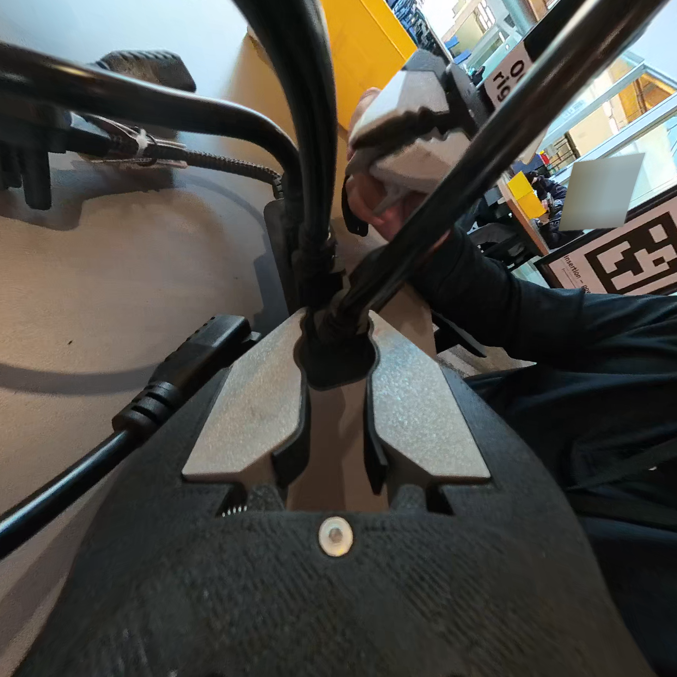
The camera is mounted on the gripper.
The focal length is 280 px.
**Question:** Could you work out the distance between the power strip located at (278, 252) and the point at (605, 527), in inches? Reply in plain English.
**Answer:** The vector from the power strip located at (278, 252) to the point at (605, 527) has a length of 14 inches.

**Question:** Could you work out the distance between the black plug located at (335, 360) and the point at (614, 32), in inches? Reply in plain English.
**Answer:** The vector from the black plug located at (335, 360) to the point at (614, 32) has a length of 5 inches.

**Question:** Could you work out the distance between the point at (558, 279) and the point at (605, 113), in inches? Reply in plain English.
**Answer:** The vector from the point at (558, 279) to the point at (605, 113) has a length of 214 inches.

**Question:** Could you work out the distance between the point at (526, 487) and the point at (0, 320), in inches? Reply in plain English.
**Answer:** The vector from the point at (526, 487) to the point at (0, 320) has a length of 7 inches.

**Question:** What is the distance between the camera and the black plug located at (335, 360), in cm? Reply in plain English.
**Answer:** Seen from the camera, the black plug located at (335, 360) lies at a depth of 13 centimetres.

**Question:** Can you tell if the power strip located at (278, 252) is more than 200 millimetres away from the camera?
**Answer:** No.

